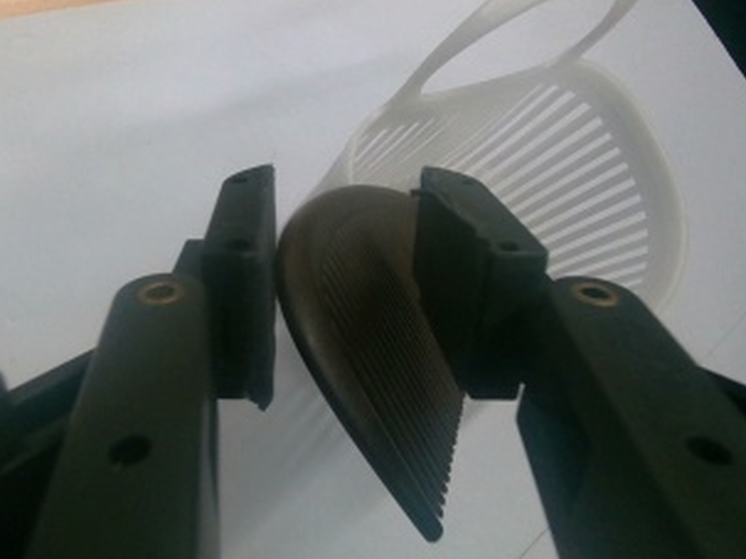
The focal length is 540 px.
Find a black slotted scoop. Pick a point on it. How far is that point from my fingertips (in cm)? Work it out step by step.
Where the fingertips would meet: at (336, 240), depth ≈ 10.8 cm
Black slotted scoop: at (358, 323), depth ≈ 8.6 cm
Forward = object depth - fingertip depth = 8.6 - 10.8 = -2.2 cm
Right of the fingertips ≈ 0.3 cm
Down from the fingertips ≈ 1.4 cm
Straight-line distance = √(forward² + right² + down²) = √((-2.2)² + 0.3² + 1.4²) = 2.6 cm
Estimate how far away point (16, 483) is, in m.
0.06
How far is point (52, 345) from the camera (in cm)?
18.6
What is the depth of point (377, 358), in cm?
8.5
